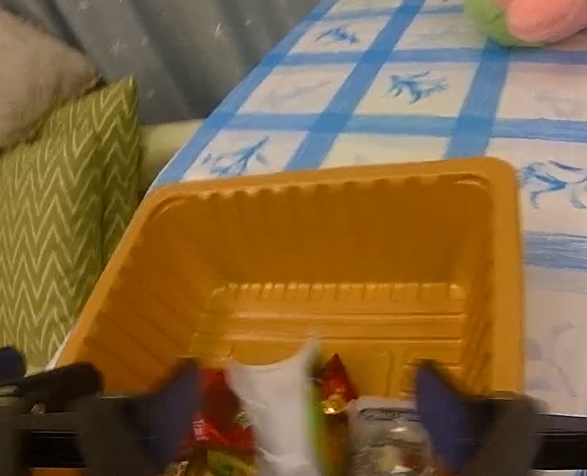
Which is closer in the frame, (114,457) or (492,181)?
(114,457)

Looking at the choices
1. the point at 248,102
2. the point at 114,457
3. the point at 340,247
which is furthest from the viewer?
the point at 248,102

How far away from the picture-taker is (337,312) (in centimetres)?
30.0

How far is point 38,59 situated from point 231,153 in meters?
0.731

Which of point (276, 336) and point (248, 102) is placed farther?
point (248, 102)

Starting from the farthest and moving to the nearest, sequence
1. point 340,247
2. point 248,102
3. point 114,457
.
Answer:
point 248,102, point 340,247, point 114,457

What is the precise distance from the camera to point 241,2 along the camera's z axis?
31.68 inches

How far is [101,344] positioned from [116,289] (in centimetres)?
3.2

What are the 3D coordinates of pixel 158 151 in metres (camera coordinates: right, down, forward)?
(-0.233, -0.148, 0.909)

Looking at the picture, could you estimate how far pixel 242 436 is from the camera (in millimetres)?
234

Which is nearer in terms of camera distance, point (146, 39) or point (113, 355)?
point (113, 355)

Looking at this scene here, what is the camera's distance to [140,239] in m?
0.302

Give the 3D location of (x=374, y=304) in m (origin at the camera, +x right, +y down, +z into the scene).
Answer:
(0.045, 0.036, 0.296)

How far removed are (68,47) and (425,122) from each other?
0.890 meters

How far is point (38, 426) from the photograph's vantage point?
8.1 cm

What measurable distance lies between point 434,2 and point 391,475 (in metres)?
0.514

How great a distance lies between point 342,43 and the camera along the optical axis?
535 mm

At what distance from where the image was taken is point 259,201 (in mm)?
298

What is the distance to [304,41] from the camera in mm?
563

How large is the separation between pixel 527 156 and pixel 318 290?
0.536 ft

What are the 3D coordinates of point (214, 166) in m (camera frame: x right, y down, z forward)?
(-0.064, -0.058, 0.436)

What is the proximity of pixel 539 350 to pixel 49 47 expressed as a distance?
1051mm

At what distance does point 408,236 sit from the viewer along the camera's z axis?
0.280 meters
